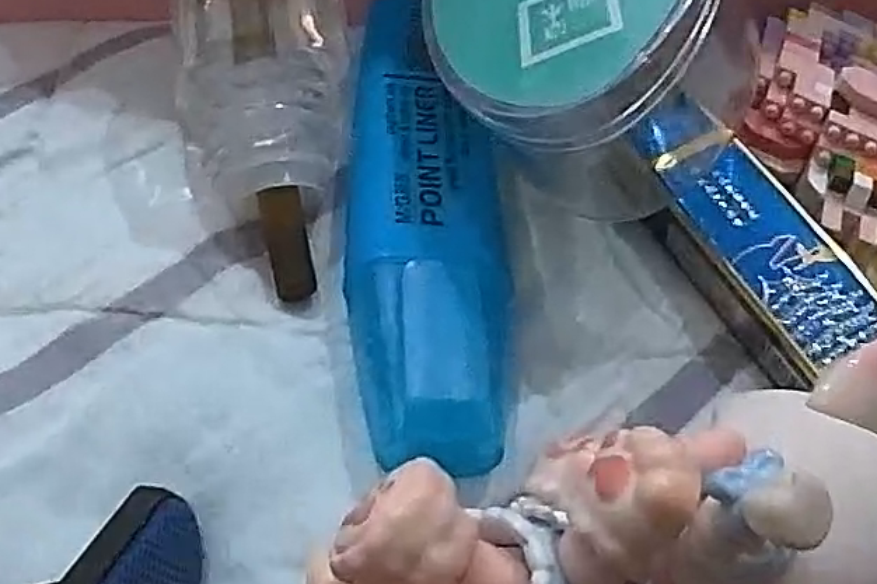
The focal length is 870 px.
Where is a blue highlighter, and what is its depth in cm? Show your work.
Position in the image: (420, 238)
Edges: (342, 236), (507, 236)
Size in the image = 507 − 342 = 165 px
Actual size ≈ 2.6 cm
Depth = focal length × actual size ÷ size in the image = 870 × 2.6 ÷ 165 = 13.7 cm
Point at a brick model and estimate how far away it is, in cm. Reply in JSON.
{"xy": [862, 112], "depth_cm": 15.7}
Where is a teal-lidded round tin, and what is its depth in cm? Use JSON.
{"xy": [582, 28], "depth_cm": 12.2}
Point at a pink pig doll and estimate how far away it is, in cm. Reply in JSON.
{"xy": [652, 560], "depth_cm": 8.3}
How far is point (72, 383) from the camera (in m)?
0.115
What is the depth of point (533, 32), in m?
0.127
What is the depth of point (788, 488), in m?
0.079
